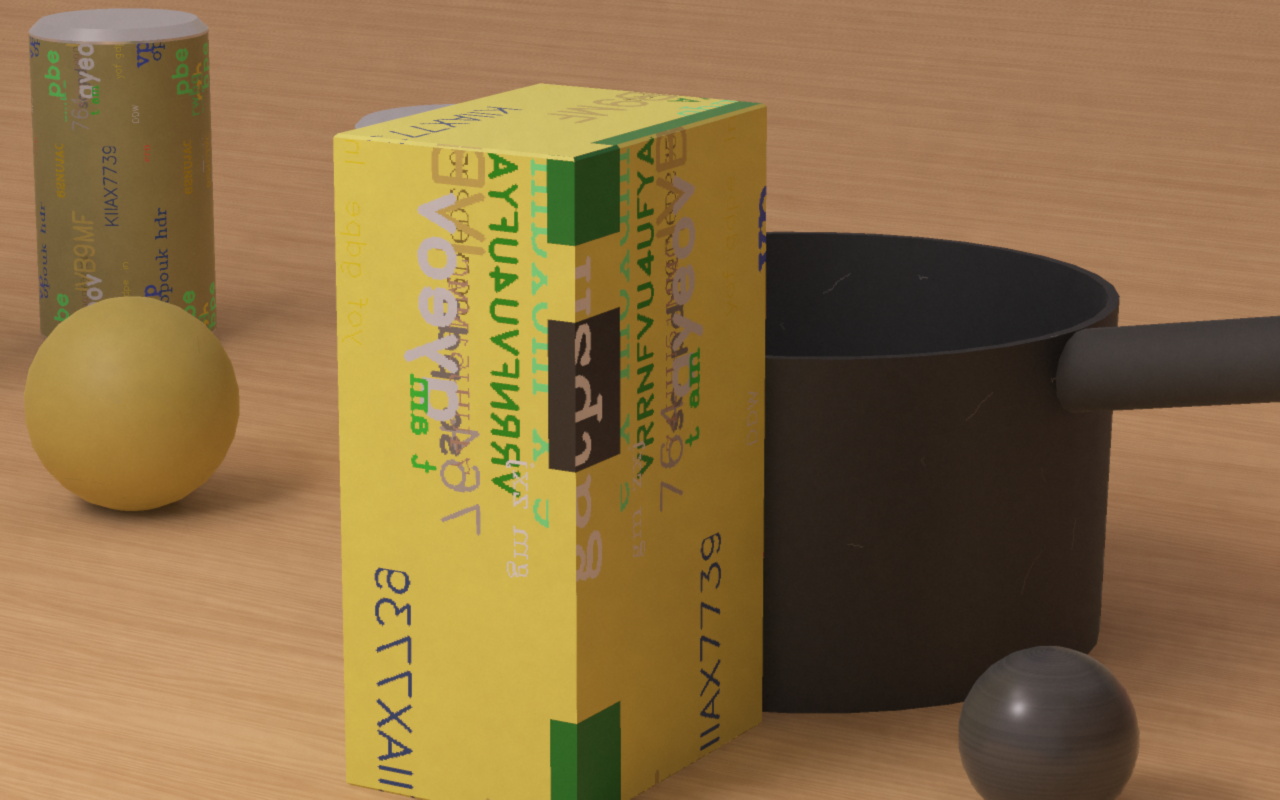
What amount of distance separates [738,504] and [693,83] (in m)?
1.109

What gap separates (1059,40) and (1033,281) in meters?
1.140

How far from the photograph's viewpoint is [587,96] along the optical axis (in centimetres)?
90.5

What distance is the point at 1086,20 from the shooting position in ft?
7.381

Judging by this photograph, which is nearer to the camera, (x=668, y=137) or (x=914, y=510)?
(x=668, y=137)

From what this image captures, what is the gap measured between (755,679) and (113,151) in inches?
18.90

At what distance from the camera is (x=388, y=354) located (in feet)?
2.803

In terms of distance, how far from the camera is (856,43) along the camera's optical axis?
2.151 metres

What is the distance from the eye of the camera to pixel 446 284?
0.842 m

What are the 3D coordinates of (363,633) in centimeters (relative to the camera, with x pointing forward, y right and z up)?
(87.5, -6.7, -5.6)

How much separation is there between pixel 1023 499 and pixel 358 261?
0.199 metres

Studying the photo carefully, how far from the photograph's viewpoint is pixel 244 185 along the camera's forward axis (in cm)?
169.0

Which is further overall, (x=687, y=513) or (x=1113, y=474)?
(x=1113, y=474)

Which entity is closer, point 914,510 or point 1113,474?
point 914,510

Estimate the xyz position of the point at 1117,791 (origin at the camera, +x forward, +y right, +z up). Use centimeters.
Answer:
(84.8, 11.2, -9.2)

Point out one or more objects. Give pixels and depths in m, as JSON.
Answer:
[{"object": "can", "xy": [122, 160], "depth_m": 1.322}, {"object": "ball", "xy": [1048, 728], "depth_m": 0.836}]

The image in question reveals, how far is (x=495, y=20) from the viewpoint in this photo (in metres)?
2.250

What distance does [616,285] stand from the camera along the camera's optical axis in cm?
84.1
